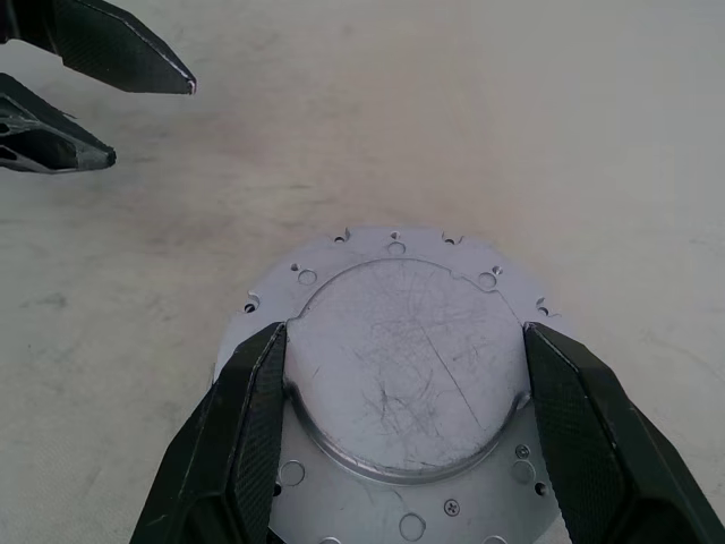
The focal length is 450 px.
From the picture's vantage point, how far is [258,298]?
0.114 m

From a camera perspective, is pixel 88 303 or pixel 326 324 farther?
pixel 88 303

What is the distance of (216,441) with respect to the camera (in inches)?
2.67

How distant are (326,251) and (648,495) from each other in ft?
0.281

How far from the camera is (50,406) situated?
133 mm

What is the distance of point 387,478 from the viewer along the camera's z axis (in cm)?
8.7

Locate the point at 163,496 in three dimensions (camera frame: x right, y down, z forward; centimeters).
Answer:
(-2.7, 3.1, 6.1)

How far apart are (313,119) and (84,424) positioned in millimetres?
163

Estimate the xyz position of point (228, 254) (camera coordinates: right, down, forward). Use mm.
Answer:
(-49, -6, 172)

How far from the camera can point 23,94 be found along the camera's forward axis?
116 mm

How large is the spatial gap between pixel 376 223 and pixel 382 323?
8.0 cm

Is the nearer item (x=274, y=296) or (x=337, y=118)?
(x=274, y=296)

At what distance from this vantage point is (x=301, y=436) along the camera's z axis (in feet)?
0.311

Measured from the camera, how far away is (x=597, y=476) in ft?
0.227

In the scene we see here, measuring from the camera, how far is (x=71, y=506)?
116 millimetres

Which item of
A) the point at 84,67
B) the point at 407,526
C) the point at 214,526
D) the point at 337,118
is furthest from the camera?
the point at 337,118

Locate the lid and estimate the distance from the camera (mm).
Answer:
(391,353), 101 mm

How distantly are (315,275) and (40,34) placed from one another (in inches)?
5.21
